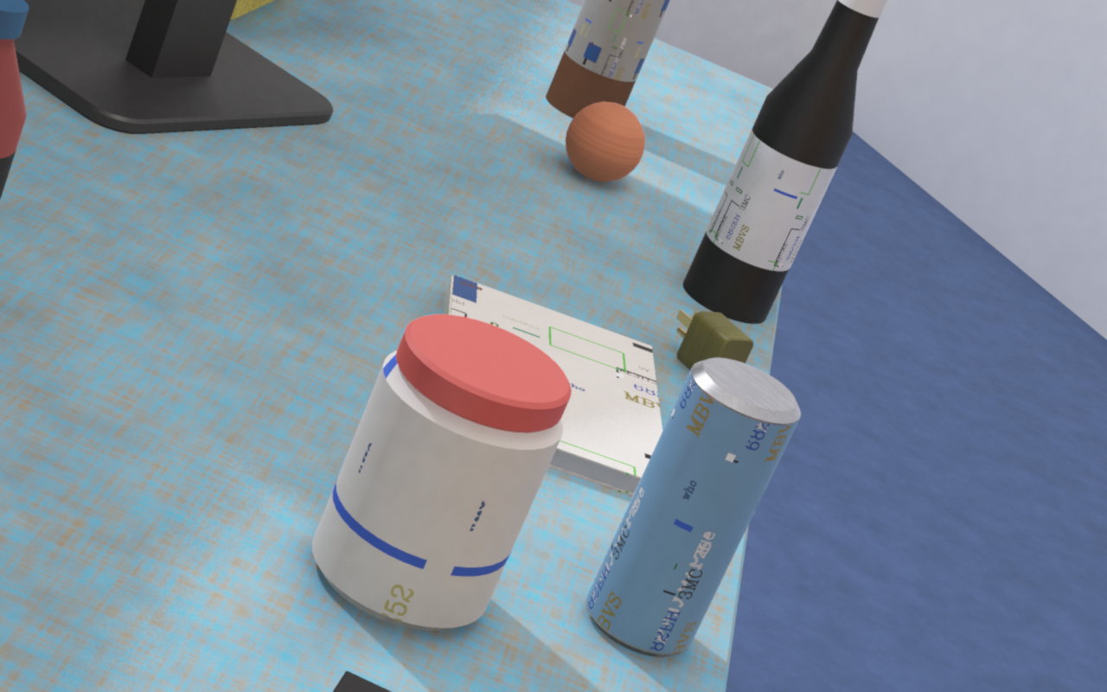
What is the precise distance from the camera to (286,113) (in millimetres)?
1495

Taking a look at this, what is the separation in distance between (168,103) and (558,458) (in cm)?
39.5

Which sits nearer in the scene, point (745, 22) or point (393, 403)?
point (393, 403)

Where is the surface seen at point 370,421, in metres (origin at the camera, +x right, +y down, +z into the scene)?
(-0.078, 0.032, 0.979)

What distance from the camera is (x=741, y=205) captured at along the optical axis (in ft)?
4.846

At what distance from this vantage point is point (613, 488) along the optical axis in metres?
1.200

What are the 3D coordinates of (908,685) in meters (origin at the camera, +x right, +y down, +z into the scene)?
(0.466, 0.446, 3.028)

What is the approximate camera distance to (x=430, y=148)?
5.163ft

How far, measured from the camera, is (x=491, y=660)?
999 mm

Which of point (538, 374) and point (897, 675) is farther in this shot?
point (897, 675)

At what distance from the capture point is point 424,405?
95.8 cm

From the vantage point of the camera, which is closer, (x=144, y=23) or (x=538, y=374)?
(x=538, y=374)

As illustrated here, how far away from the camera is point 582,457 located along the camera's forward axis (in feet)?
3.912

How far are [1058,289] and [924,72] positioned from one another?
0.699m

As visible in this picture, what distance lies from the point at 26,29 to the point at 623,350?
1.427ft

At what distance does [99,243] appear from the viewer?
4.030 feet

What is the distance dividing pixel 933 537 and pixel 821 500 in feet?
0.619
